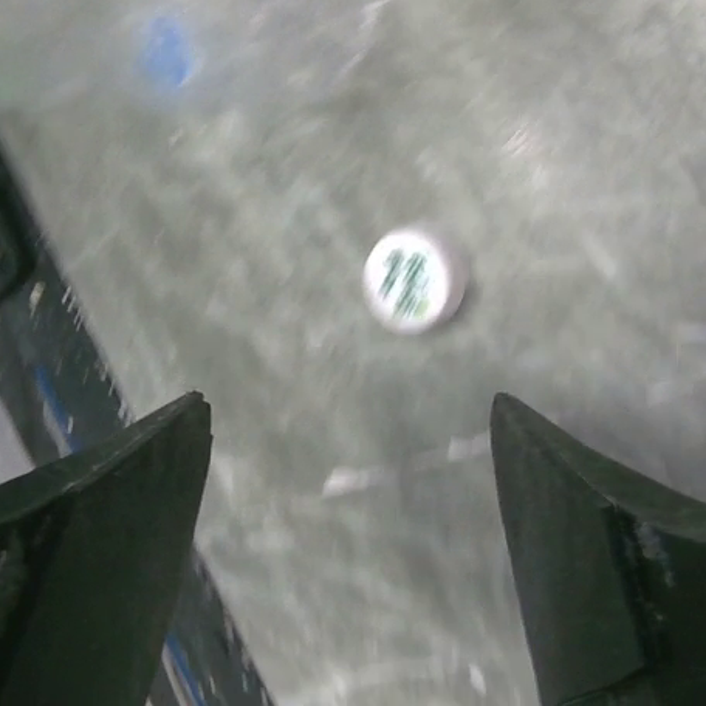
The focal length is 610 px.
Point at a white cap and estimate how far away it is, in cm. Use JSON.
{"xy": [415, 273], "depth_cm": 18.3}
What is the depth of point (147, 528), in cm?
10.8
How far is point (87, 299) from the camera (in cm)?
30.0
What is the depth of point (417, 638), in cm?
23.6
